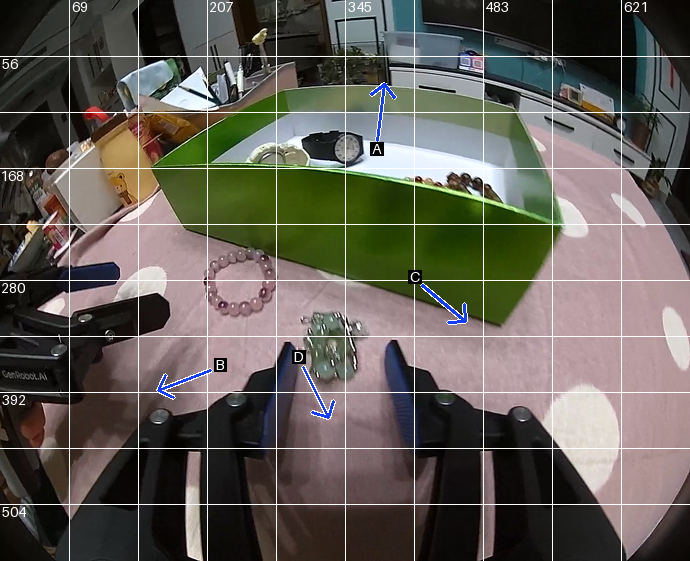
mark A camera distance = 1484 millimetres.
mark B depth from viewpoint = 125 millimetres.
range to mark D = 113 millimetres.
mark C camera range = 135 millimetres.
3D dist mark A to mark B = 2028 millimetres.
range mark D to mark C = 89 millimetres.
